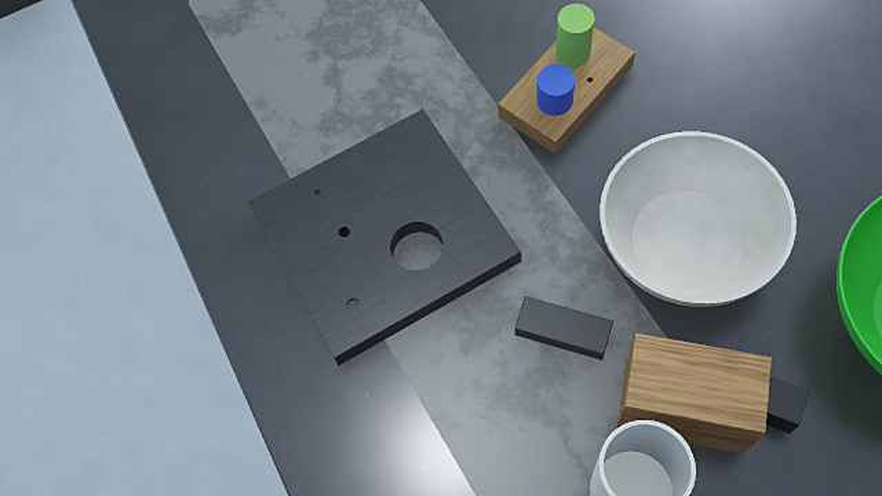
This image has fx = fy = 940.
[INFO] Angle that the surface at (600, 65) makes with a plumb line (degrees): 90 deg
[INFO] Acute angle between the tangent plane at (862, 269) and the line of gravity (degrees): 47 deg
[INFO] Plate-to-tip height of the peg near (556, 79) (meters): 0.033 metres
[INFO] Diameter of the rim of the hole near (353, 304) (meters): 0.011 metres
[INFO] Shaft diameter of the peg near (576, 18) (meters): 0.032 metres
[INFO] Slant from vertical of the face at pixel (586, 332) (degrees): 90 deg
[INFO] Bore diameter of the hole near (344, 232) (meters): 0.010 metres
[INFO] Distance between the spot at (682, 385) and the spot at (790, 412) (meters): 0.096 metres
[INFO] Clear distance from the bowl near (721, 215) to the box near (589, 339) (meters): 0.035 metres
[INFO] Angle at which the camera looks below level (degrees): 65 deg
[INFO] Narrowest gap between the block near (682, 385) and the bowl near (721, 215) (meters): 0.039 metres
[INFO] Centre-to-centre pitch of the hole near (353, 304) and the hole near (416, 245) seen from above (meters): 0.074 metres
